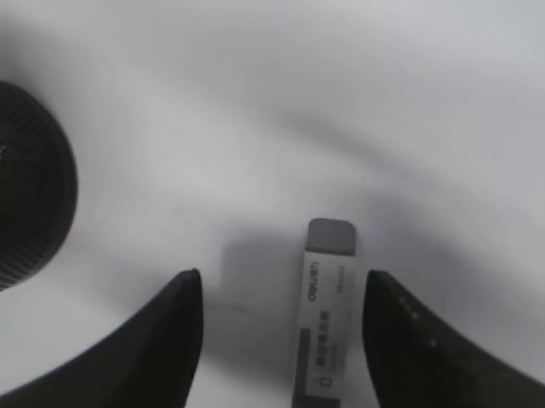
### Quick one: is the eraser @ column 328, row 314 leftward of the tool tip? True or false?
false

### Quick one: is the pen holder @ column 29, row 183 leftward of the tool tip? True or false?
true

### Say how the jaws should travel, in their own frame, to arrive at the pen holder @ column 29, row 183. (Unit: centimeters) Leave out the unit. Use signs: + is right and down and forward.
-7.4, -3.0, 1.5

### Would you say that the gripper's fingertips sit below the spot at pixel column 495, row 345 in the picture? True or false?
false

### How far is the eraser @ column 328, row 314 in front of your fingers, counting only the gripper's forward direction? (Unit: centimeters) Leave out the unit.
0.7

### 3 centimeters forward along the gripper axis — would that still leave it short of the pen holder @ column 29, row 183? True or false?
false

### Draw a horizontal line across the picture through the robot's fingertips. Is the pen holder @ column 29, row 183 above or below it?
above

